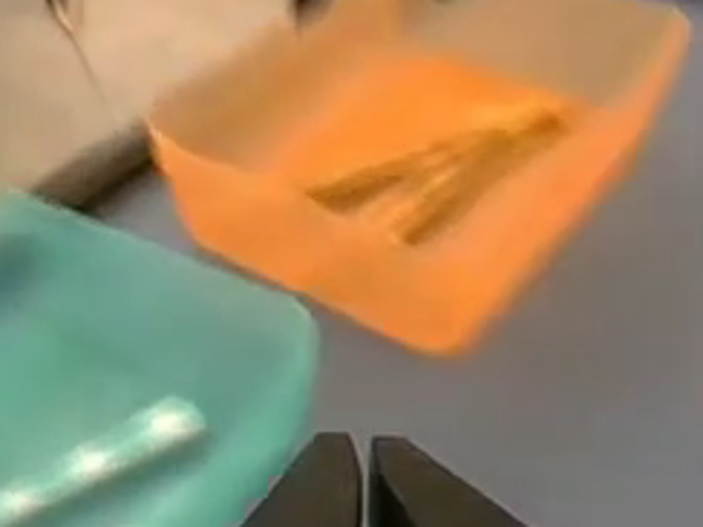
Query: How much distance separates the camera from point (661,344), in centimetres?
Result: In this image, the depth of point (661,344) is roughly 43.6 cm.
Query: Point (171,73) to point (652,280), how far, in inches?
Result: Point (171,73) and point (652,280) sit about 78.6 in from each other.
